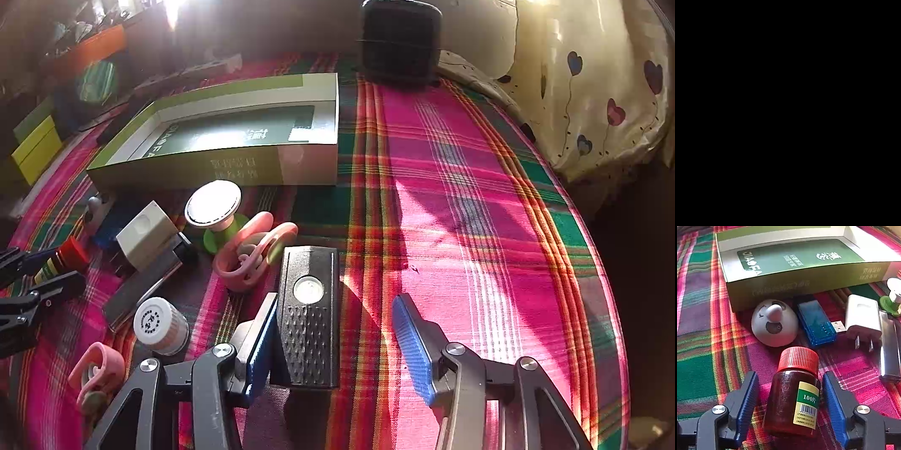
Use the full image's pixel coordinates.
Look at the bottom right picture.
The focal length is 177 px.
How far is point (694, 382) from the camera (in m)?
0.120
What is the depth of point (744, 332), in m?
0.151
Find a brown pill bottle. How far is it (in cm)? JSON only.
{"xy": [792, 396], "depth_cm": 9.3}
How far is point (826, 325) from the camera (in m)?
0.144
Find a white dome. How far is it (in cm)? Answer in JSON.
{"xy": [774, 323], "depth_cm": 13.6}
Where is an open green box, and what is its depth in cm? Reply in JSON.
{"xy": [801, 262], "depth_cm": 22.4}
